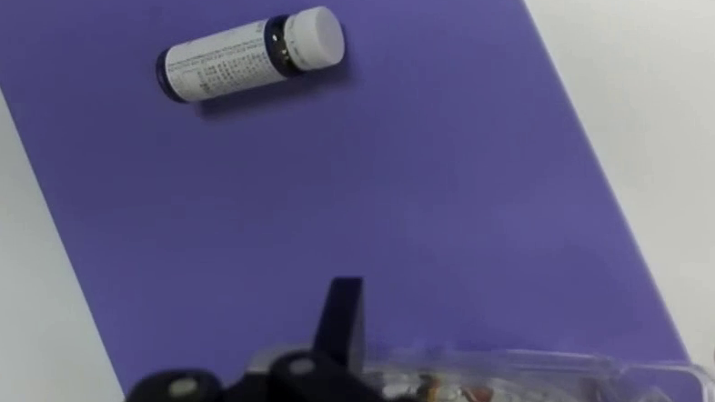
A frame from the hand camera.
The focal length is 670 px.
Query: Work out how long the single white-capped vial is. A rough figure will do.
Result: That's around 8 cm.
Query: Determine whether the single white-capped vial is wider than 4 cm. True or false?
Result: false
